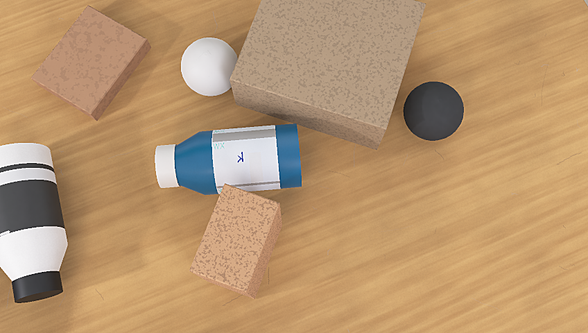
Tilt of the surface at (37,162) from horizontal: 55 degrees
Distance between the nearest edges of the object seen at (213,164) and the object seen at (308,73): 8 mm
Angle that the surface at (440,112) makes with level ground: 23 degrees
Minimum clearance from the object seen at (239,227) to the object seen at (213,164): 8 mm
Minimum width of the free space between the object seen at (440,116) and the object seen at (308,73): 8 mm
